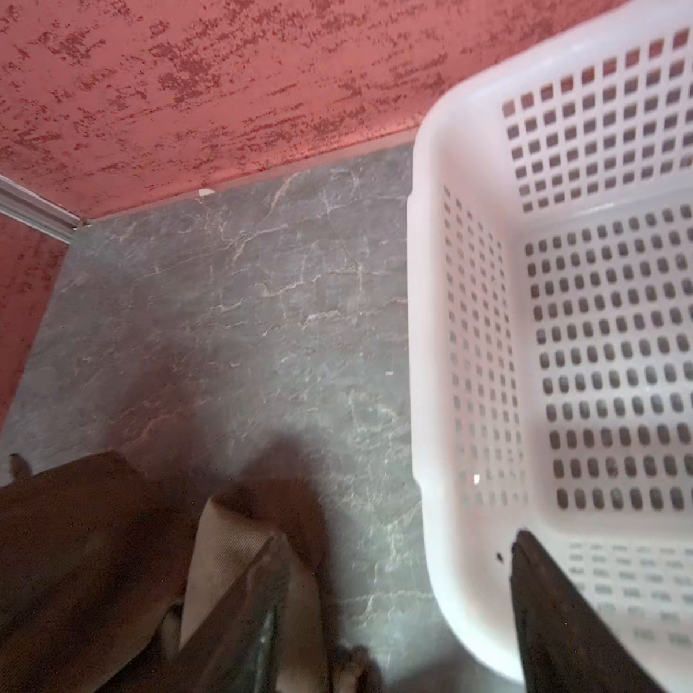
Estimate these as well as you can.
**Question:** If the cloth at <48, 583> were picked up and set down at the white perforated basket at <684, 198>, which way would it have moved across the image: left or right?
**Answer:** Right

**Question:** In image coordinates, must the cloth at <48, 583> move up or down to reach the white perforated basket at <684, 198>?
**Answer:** Up

